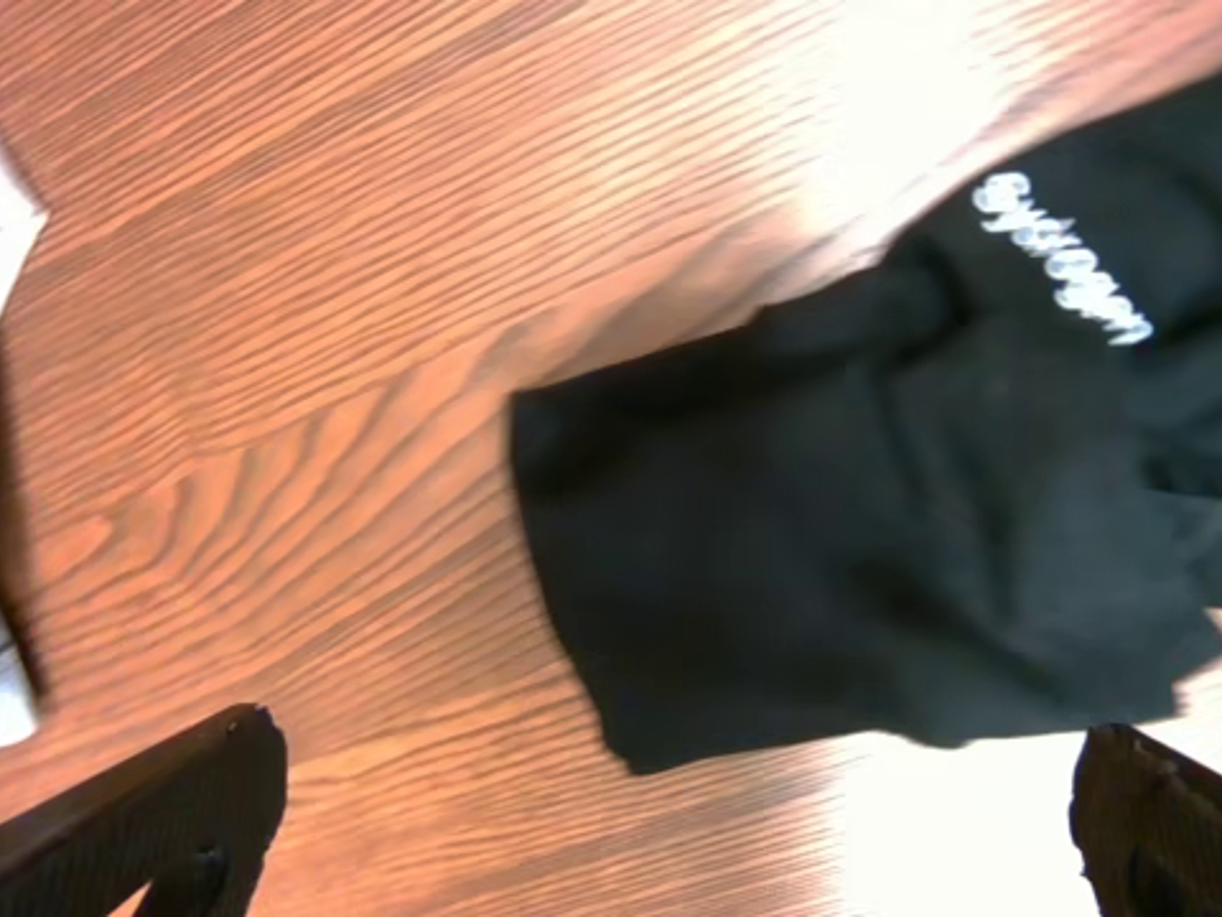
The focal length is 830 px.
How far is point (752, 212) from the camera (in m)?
0.269
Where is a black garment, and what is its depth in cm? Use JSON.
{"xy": [899, 510], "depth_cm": 26.1}
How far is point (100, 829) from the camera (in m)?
0.067
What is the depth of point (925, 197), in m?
0.262
